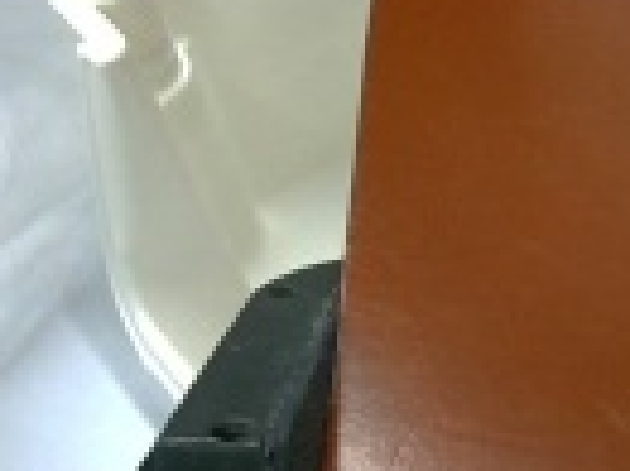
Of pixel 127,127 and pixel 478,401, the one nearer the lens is pixel 478,401.
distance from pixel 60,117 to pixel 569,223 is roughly 15.6 centimetres
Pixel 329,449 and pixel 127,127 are 12.6 centimetres apart.
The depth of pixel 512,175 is 9.7 centimetres.
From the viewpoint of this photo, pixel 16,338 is 24.7 centimetres away.
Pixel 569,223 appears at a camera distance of 9.2 centimetres.
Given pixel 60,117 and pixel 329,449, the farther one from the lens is pixel 60,117.
